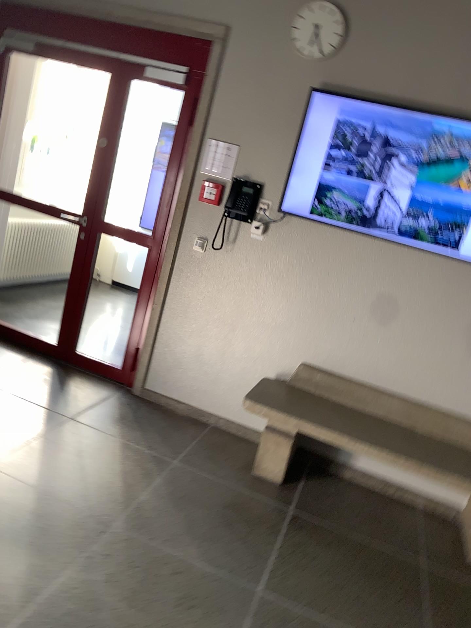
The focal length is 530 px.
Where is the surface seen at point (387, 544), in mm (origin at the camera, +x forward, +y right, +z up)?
(2719, 782, -1204)

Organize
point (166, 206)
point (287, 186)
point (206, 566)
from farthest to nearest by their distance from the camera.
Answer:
point (166, 206) → point (287, 186) → point (206, 566)

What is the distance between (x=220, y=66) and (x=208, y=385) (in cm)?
204

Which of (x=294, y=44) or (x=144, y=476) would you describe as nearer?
(x=144, y=476)

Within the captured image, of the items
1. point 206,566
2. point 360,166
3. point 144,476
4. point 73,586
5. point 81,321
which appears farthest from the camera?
point 81,321

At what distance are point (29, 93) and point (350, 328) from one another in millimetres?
3337

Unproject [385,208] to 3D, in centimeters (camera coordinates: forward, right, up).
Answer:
(300, 85, 59)

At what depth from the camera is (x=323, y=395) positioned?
325cm

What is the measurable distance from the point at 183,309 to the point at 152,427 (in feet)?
2.61

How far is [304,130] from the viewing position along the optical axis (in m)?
3.11

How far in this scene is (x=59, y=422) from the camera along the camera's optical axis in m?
3.05

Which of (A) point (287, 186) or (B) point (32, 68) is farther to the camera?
(B) point (32, 68)

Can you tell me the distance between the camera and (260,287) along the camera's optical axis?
11.0 feet

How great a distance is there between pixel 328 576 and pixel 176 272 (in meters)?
2.02

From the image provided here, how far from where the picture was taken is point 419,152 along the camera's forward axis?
2910mm

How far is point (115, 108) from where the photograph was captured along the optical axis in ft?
11.6

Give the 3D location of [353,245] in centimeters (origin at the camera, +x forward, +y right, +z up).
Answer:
(314, 70, 40)

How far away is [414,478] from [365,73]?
2251mm

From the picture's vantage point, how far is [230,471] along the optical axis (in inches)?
119

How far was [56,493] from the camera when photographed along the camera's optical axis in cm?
241

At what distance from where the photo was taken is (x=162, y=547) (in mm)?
2252

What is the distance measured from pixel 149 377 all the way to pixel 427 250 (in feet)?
6.52

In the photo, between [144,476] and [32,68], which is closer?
[144,476]
